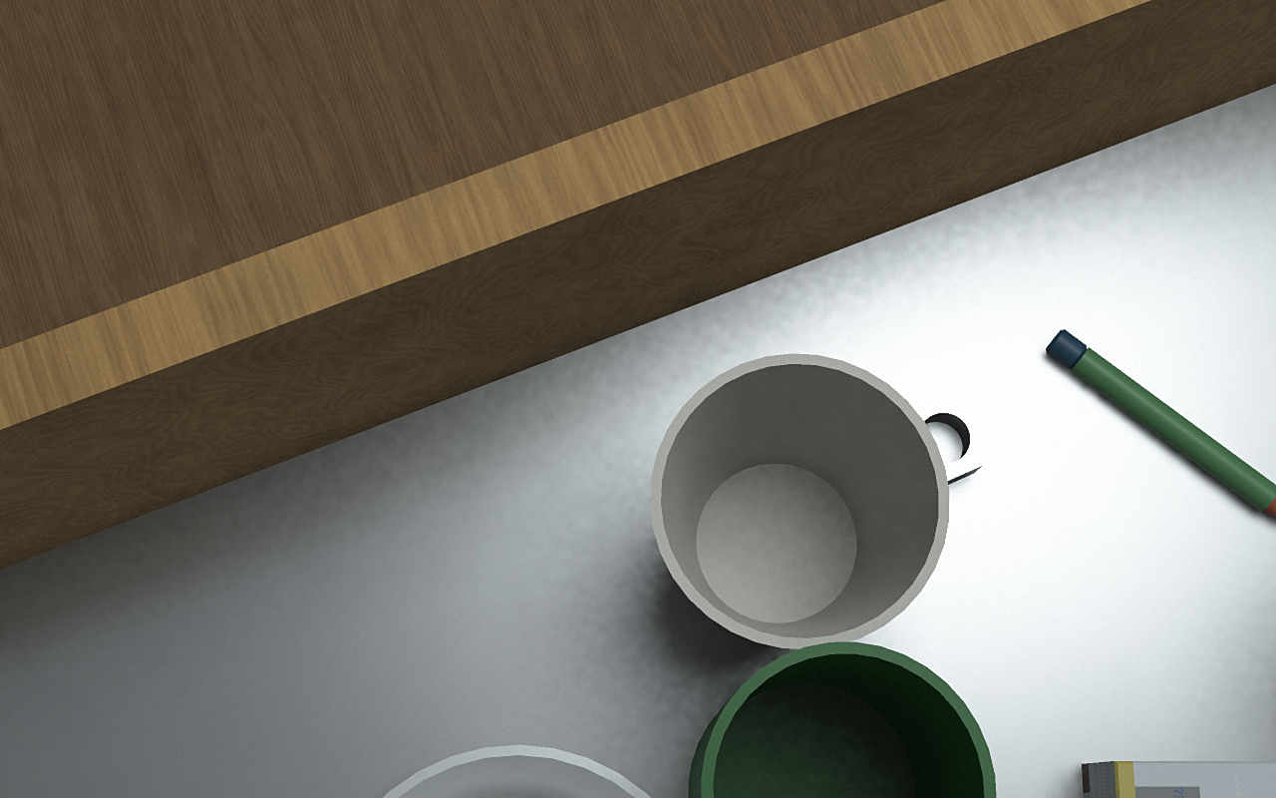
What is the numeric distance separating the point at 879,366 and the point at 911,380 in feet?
0.037

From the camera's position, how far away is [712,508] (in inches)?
21.05

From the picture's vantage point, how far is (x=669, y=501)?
0.471m

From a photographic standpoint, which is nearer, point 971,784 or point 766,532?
point 971,784

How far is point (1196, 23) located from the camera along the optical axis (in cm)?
47.7

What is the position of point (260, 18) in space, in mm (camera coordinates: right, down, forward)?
(-346, -348, 1529)

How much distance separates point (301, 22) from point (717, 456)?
1.130 metres

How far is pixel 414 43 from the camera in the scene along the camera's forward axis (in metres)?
1.523

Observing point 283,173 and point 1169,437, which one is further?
point 283,173

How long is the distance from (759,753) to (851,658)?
0.315 ft

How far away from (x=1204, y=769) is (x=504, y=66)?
1.150 meters

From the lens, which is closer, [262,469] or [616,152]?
[616,152]

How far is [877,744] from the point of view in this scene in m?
0.517

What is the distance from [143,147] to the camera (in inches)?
59.03

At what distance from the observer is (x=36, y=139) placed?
150.1cm

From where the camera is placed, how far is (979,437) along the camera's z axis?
20.88 inches

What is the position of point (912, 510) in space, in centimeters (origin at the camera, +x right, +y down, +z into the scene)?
(7.9, 3.2, 47.7)
